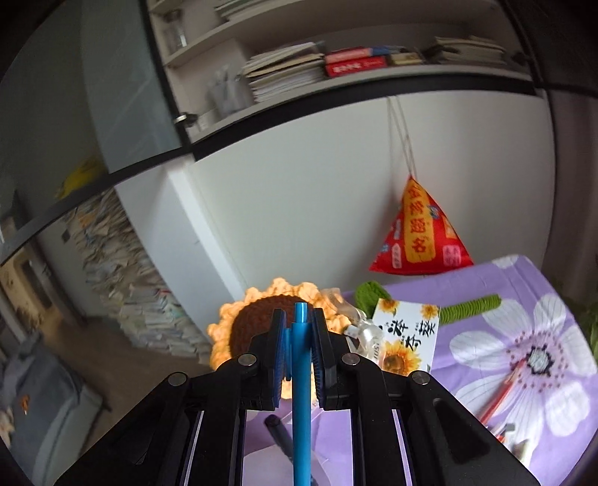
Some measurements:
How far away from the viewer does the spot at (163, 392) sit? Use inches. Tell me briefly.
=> Depth: 2.2 in.
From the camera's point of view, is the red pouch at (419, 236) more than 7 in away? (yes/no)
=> Yes.
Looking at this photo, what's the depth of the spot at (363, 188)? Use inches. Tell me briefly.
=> 19.3 in from the camera.
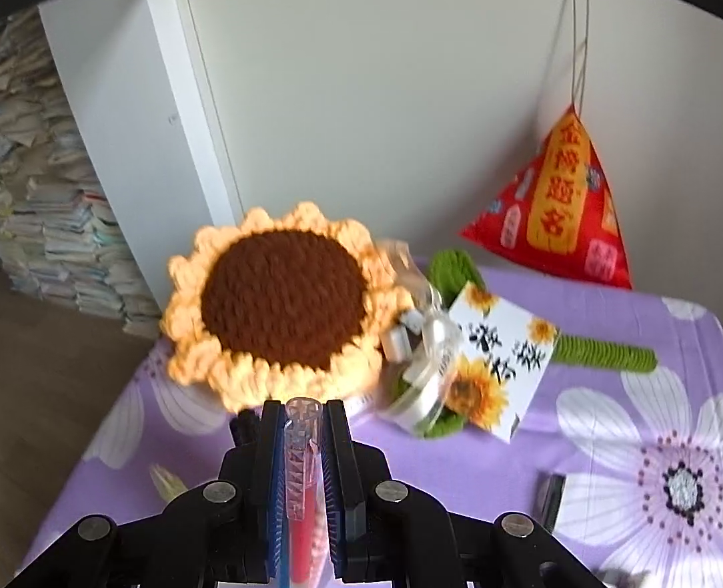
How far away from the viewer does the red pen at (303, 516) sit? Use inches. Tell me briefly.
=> Depth: 4.6 in.
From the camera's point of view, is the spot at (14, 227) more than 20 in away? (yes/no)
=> Yes.
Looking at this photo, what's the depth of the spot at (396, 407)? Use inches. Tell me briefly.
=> 10.3 in from the camera.
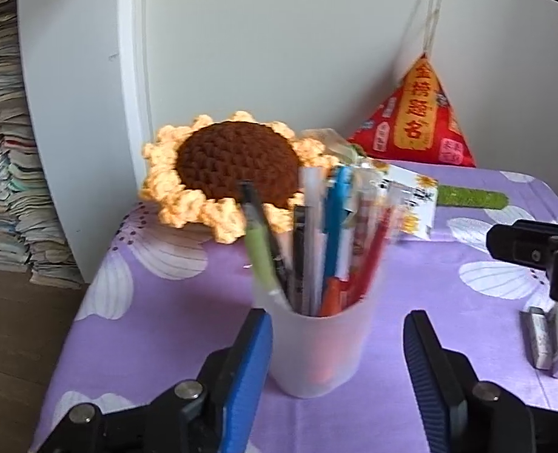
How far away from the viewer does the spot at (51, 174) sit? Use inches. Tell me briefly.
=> Depth: 27.2 in.
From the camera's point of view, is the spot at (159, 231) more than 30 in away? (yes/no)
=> No.
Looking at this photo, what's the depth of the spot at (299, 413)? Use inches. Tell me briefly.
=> 8.8 in from the camera.
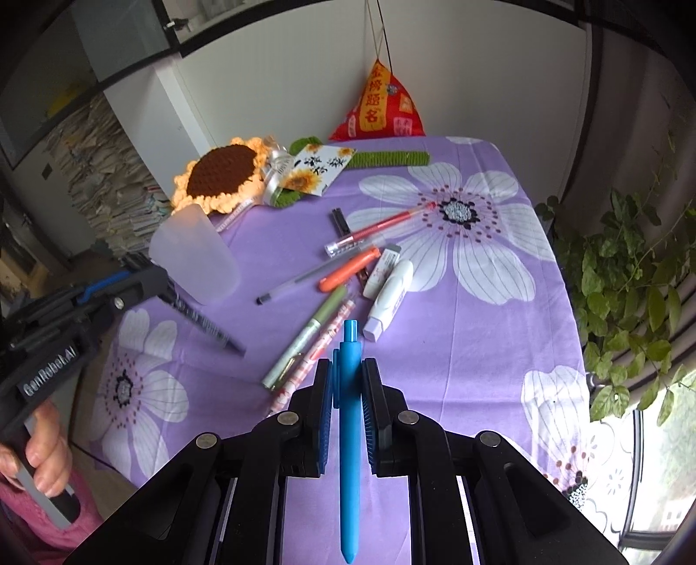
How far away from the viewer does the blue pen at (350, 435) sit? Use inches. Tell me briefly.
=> Depth: 4.2 in.
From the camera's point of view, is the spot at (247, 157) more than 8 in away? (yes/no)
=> Yes.
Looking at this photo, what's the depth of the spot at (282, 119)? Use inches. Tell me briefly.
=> 22.6 in from the camera.
